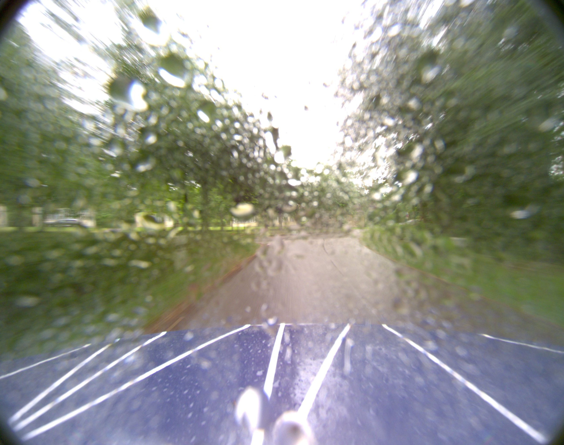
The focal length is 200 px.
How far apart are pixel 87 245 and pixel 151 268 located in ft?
7.28

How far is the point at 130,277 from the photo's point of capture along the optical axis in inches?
213

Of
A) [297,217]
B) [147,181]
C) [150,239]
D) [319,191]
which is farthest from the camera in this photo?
[297,217]

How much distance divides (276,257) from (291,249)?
14.6 feet

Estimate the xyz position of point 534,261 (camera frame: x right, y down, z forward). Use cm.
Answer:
(886, 131, 698)

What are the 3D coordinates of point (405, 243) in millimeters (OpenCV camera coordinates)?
(7426, 1145, 11998)

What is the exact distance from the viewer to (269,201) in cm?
3414

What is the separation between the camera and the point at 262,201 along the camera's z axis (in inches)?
1376

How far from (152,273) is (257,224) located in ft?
158

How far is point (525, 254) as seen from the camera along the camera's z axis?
7.16m

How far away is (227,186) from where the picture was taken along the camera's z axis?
56.0 ft

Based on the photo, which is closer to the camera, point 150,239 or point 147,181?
point 150,239

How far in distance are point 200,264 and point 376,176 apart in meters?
20.3

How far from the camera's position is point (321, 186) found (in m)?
41.6

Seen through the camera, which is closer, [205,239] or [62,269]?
[62,269]

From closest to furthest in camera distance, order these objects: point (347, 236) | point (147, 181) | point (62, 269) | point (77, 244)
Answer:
point (62, 269)
point (77, 244)
point (147, 181)
point (347, 236)

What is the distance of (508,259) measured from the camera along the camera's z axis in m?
7.17

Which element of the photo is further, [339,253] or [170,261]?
[339,253]

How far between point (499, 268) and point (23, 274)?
41.1ft

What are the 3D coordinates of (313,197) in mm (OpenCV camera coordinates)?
(5889, -5347, 38438)

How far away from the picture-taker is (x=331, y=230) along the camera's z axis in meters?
43.3

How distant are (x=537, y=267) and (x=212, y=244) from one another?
13072mm

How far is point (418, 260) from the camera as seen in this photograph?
7166 mm
